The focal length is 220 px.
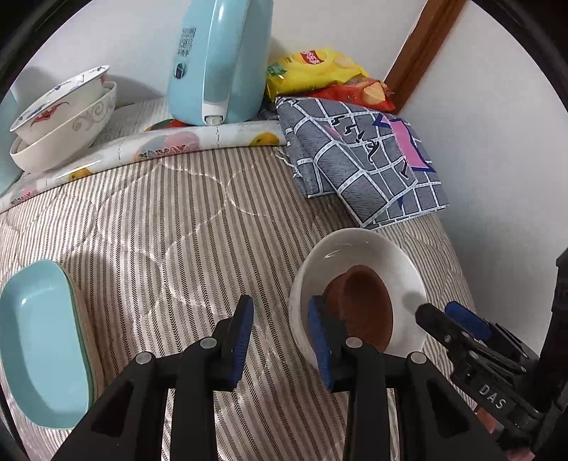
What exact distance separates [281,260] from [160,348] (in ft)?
0.44

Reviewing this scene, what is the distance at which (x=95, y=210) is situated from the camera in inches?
6.75

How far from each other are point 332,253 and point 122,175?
0.24 meters

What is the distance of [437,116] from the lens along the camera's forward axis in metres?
0.34

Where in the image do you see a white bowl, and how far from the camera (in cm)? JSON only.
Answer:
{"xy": [373, 248], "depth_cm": 17.2}

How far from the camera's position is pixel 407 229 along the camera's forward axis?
0.906ft

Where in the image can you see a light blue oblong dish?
(39, 340)

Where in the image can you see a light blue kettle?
(220,60)

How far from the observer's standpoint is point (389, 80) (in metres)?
0.38

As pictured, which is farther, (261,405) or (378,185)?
(378,185)

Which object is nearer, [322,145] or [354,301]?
[354,301]

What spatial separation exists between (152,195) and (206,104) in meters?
0.13

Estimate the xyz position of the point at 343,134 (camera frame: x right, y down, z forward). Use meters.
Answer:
(0.080, -0.142, 0.242)

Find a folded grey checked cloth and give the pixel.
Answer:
(359,160)

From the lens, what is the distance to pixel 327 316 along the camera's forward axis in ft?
0.32

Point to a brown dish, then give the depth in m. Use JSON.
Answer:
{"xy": [366, 301], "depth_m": 0.153}

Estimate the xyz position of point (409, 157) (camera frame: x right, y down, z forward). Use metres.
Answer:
(0.203, -0.141, 0.280)

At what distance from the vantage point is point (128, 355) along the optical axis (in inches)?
5.08

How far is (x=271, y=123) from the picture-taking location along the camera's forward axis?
0.817 ft

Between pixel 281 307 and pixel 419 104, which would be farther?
pixel 419 104

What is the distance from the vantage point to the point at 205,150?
0.24m

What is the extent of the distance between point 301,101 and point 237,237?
0.591ft
